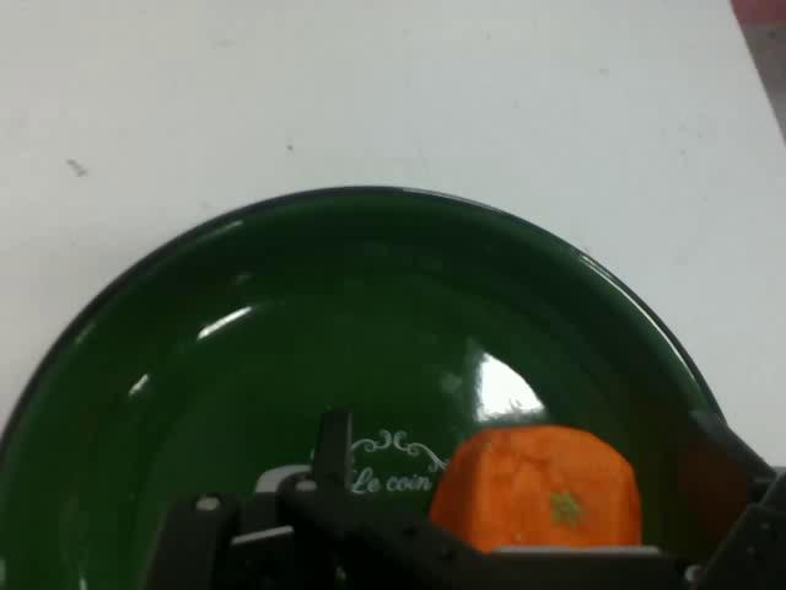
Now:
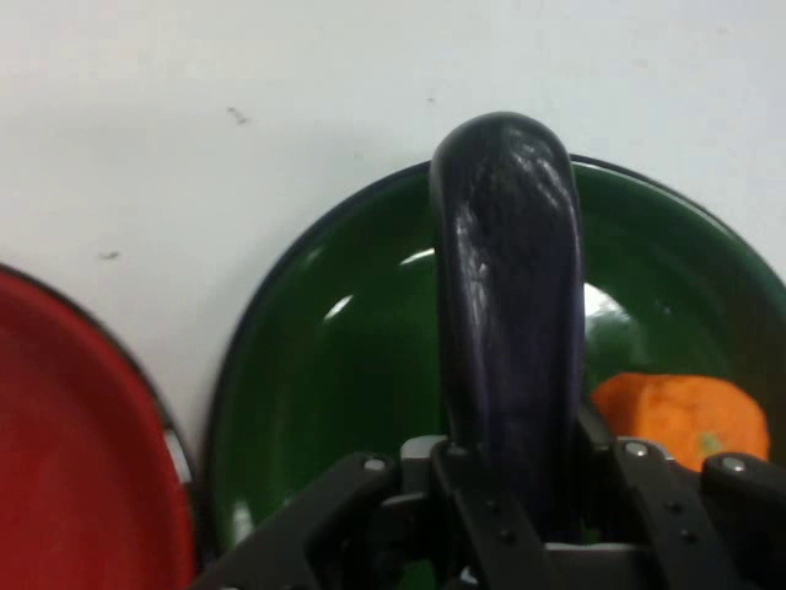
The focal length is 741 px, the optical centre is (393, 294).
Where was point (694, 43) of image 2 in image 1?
[573, 88]
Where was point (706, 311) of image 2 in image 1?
[585, 362]
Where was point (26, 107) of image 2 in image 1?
out of view
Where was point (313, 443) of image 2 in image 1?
[119, 524]
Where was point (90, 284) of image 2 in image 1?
out of view
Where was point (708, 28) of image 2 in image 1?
[588, 74]
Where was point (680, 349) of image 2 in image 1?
[558, 406]
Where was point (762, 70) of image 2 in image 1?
[646, 113]
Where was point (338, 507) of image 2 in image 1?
on the gripper
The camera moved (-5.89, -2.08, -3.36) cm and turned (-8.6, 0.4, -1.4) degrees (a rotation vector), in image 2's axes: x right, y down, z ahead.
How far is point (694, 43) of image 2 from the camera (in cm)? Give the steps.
Same point in image 1: (573, 88)
Lens distortion: small
With the camera's turn undone = (573, 88) rotated by (8.6, -0.4, 1.4) degrees = (584, -33)
Parallax in x = 584 - 694 = -110 px
Pixels from centre = 584 - 393 = 191 px
Depth = (focal length * move right - pixels from centre * move ahead) / parallax = (741 * (-5.89) - 191 * (-3.36)) / (-110) = (-4364.49 - (-641.76)) / (-110) = -3722.73 / (-110) = 33.8 cm
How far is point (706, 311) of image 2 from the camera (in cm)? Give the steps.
Same point in image 1: (585, 362)
Lens distortion: small
With the camera's turn undone = (585, 362) rotated by (8.6, -0.4, 1.4) degrees = (579, 255)
Parallax in x = 579 - 706 = -127 px
Pixels from centre = 579 - 393 = 186 px
Depth = (focal length * move right - pixels from centre * move ahead) / parallax = (741 * (-5.89) - 186 * (-3.36)) / (-127) = (-4364.49 - (-624.96)) / (-127) = -3739.53 / (-127) = 29.4 cm
